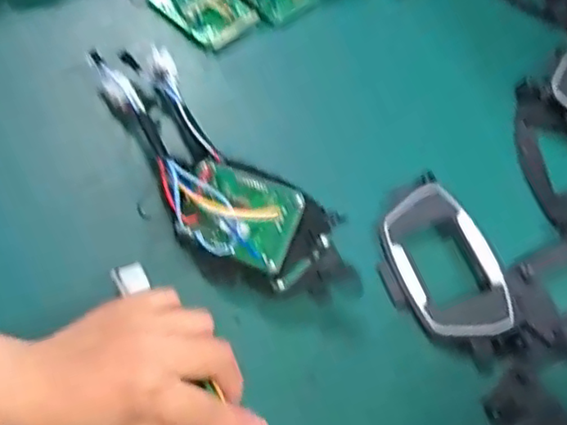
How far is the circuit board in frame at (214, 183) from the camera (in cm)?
40.0
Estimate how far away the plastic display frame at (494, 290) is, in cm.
39.0
